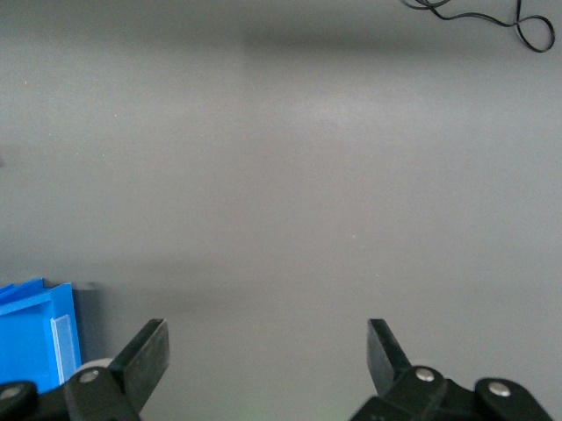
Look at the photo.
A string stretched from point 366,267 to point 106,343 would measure 50 cm.
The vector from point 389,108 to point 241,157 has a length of 27 cm.
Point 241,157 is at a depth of 58 cm.
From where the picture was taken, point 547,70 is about 58 cm away.
